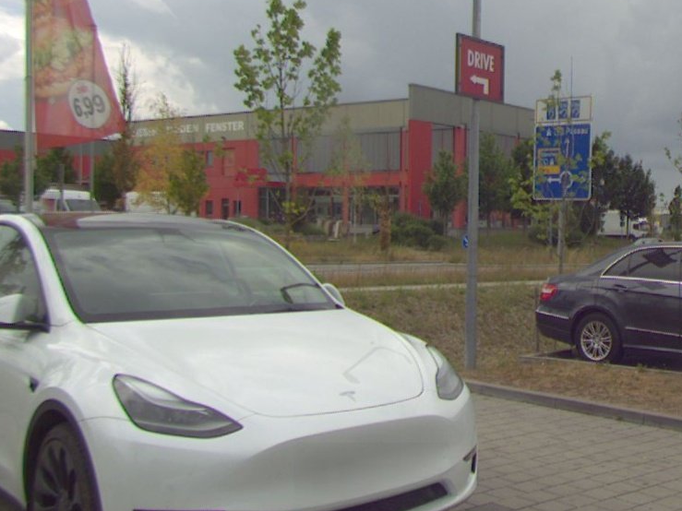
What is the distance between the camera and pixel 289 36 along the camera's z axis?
13609mm

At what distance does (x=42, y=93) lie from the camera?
12674 mm

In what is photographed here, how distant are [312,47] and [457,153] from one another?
202ft

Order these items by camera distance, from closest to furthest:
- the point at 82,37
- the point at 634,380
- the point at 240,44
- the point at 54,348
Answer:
1. the point at 54,348
2. the point at 634,380
3. the point at 82,37
4. the point at 240,44

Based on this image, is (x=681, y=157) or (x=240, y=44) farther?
(x=681, y=157)

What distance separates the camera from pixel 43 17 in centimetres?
1245

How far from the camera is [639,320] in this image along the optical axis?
10.0m

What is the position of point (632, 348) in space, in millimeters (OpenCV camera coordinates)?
(3331, 1031, 10093)

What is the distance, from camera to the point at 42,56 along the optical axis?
12564mm

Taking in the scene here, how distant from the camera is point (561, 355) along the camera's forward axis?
445 inches

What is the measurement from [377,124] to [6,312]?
251 ft

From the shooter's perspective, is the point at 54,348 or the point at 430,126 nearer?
the point at 54,348

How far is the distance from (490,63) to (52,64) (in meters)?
5.62

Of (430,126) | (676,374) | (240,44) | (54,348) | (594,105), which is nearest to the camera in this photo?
(54,348)

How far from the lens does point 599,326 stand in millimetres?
10408

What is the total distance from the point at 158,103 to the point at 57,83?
3335cm

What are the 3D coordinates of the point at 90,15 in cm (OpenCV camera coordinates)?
(-300, -286, 1202)

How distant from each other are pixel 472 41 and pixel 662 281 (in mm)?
3357

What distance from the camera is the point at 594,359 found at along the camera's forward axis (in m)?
10.2

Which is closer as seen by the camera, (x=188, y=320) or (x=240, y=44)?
(x=188, y=320)

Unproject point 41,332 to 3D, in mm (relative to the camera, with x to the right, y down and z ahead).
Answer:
(-1357, 341, 4610)

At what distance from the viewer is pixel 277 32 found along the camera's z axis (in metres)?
13.5

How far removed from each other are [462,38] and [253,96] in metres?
4.41
